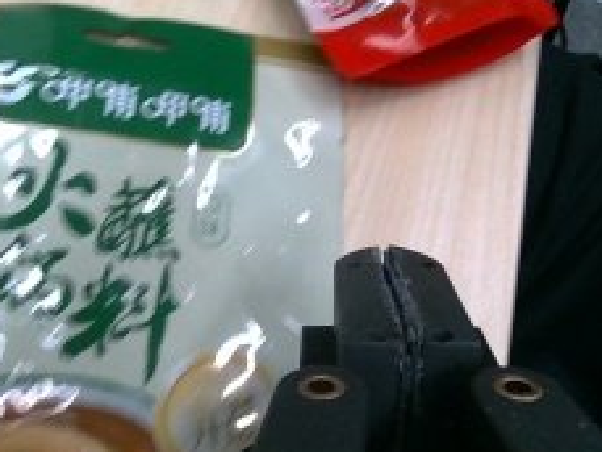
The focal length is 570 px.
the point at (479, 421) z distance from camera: 6.3 centimetres
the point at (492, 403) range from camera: 6.2 centimetres
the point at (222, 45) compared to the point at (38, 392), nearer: The point at (38, 392)
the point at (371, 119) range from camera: 18.0 centimetres
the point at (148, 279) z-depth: 13.8 centimetres
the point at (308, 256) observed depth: 15.3 centimetres
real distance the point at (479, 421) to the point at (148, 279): 9.5 centimetres
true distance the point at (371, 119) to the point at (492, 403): 13.0 centimetres
